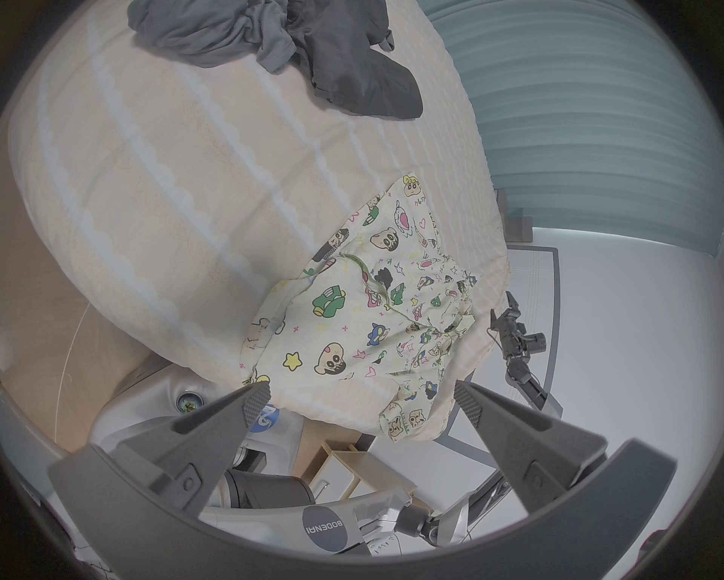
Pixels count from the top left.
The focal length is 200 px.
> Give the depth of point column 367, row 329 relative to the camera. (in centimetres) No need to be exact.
That's 30 centimetres.
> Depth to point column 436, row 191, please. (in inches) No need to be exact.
The camera is 17 inches from point column 436, row 191.
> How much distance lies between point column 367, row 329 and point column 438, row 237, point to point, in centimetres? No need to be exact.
Close to 29 centimetres.
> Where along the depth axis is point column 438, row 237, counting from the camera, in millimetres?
Estimated at 434 millimetres.
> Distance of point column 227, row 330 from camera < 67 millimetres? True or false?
false
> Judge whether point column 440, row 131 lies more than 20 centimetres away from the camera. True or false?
true
